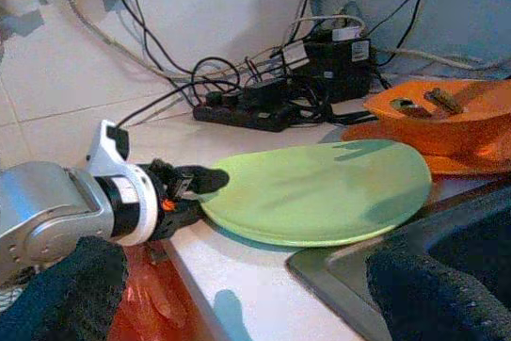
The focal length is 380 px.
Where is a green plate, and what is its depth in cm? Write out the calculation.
Position in the image: (343, 192)
Edges: (202, 206), (430, 185)
Size in pixels = sqrt((430 - 202)**2 + (206 - 185)**2) = 229 px
Physical size ~ 21.0 cm
Distance = focal length * physical size / size in pixels = 380 * 21.0 / 229 = 34.8 cm
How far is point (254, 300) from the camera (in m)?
0.26
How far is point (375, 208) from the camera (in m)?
0.33
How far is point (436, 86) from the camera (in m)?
0.49
